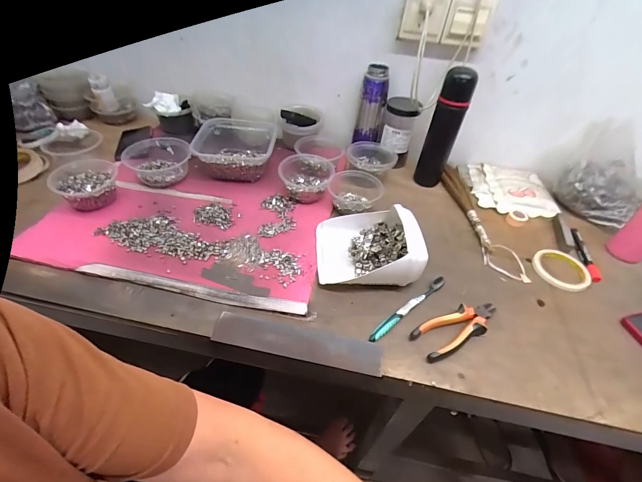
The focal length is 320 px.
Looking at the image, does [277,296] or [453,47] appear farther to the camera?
[453,47]

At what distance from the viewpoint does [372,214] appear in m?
0.617

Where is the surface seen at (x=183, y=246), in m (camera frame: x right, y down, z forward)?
(-0.242, 0.010, 0.574)

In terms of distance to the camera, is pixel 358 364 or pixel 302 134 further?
pixel 302 134

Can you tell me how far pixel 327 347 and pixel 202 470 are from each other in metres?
0.226

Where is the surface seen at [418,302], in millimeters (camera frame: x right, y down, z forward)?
(162, 102, 537)

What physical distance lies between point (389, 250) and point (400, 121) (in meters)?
0.352

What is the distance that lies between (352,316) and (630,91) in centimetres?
80.0

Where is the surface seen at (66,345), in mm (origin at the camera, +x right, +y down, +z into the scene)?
(-181, 74, 231)

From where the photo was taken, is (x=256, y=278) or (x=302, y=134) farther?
(x=302, y=134)

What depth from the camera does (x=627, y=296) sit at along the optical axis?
1.903 feet

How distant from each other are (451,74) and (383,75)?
144 mm

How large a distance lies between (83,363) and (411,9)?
81.9 cm

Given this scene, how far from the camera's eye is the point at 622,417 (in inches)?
17.10

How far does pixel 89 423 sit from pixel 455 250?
0.594 meters

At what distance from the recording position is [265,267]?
1.831 ft

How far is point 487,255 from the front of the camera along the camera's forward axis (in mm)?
627

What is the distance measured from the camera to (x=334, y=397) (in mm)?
704

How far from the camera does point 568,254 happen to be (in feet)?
2.100

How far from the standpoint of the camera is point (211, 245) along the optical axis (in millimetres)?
577

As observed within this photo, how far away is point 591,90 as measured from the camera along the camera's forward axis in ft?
2.365
